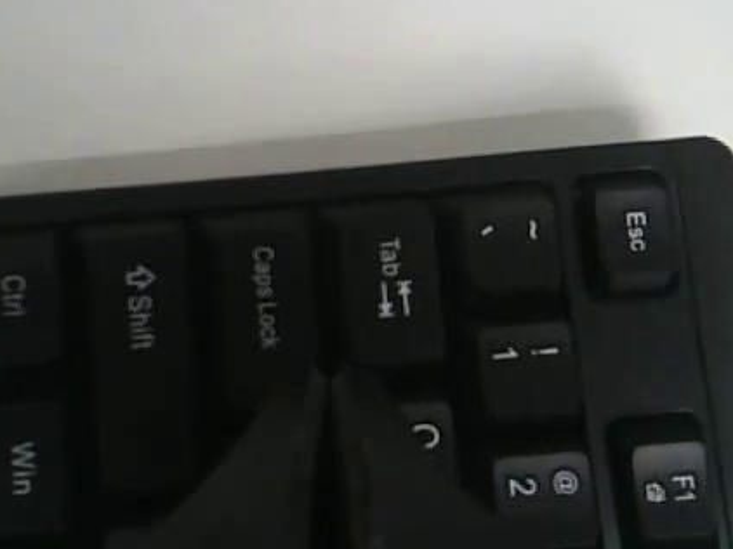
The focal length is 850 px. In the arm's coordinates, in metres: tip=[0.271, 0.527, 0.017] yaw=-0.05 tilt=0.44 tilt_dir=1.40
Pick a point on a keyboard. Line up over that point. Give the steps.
Keyboard: pixel (68, 350)
Where the gripper would land: (315, 447)
Error right in the picture ≈ -0.038 m
Error up in the picture ≈ 0.016 m
Picture right, in the arm's axes = (cos(yaw), sin(yaw)) = (cos(-0.05), sin(-0.05)) = (0.999, -0.050)
Picture up, in the arm's axes = (-sin(yaw), cos(yaw)) = (0.050, 0.999)
Move = error right * picture right + error up * picture up = -0.038 * (0.999, -0.050) + 0.016 * (0.050, 0.999) = (-0.037, 0.018) m
New position = tip + move = (0.271, 0.527) + (-0.037, 0.018) = (0.234, 0.545) m
Distance to move = sqrt((-0.037)^2 + 0.018^2) = 0.041 m
Lined up already (within 0.02 m)? 0.041 >= 0.02, so no
